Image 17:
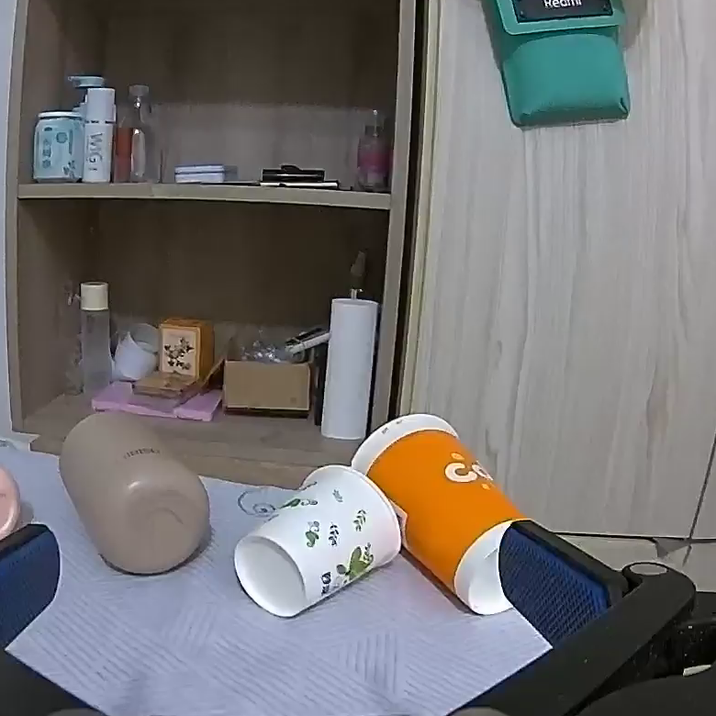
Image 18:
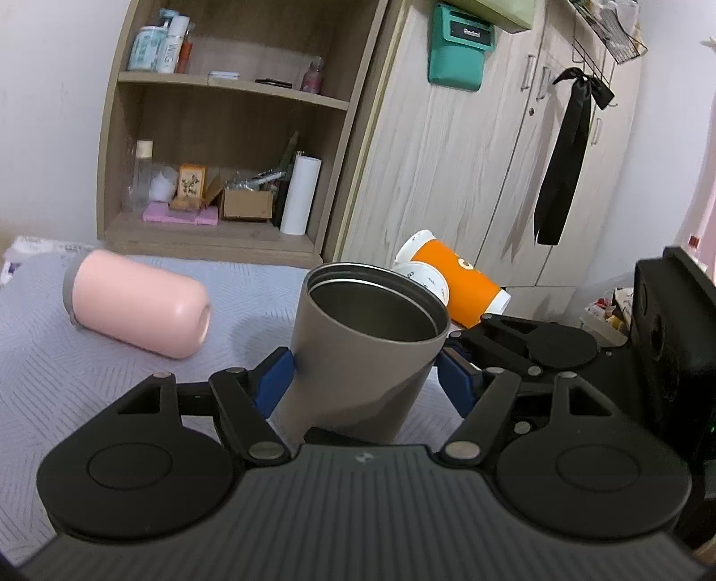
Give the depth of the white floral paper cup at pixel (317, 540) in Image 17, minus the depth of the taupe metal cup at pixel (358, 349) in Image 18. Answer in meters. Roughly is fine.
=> 0.24 meters
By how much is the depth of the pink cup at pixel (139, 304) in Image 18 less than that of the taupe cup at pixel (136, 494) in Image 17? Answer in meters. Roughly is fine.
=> 0.19 meters
